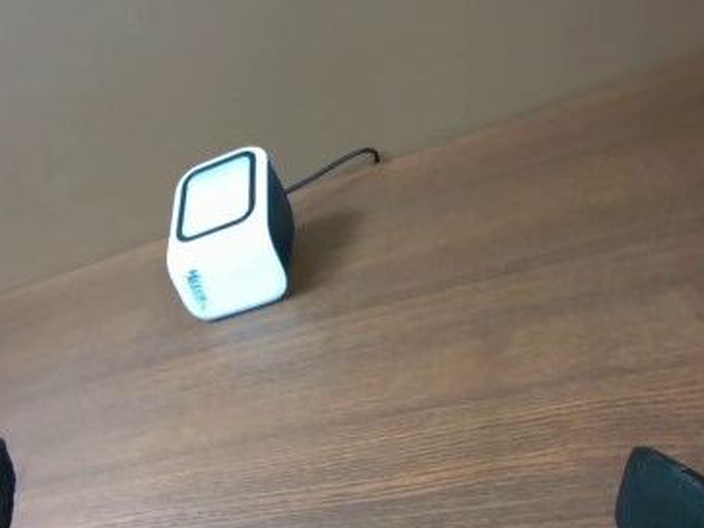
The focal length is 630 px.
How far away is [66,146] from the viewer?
25.48 inches

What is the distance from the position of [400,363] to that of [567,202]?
17.0cm

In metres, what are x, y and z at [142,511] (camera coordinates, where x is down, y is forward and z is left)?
(0.141, 0.356, 0.120)

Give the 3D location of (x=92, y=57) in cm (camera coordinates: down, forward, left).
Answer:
(-20.0, 59.0, 25.2)

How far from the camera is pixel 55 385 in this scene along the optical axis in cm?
52.1

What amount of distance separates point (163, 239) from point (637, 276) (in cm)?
49.8

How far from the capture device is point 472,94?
58.3 centimetres

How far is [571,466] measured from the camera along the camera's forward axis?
277mm

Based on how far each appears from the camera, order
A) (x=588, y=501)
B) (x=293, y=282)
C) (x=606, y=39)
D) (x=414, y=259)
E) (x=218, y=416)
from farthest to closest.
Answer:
(x=606, y=39) → (x=293, y=282) → (x=414, y=259) → (x=218, y=416) → (x=588, y=501)

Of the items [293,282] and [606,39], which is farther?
[606,39]

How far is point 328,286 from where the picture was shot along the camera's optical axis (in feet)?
1.558

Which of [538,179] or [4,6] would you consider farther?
[4,6]

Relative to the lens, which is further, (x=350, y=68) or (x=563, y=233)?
(x=350, y=68)

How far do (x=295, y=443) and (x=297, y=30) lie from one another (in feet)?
1.233

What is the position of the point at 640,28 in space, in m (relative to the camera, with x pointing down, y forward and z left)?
(-0.200, 0.539, -0.244)

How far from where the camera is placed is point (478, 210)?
477mm

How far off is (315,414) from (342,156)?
0.328m

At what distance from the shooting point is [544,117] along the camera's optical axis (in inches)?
22.02

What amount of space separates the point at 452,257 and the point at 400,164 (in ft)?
0.605

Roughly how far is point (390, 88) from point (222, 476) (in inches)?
15.04

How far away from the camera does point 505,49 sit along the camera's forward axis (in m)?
0.558

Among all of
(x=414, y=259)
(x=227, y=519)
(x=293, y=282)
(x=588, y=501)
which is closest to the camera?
(x=588, y=501)

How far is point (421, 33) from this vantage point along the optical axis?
0.556 metres
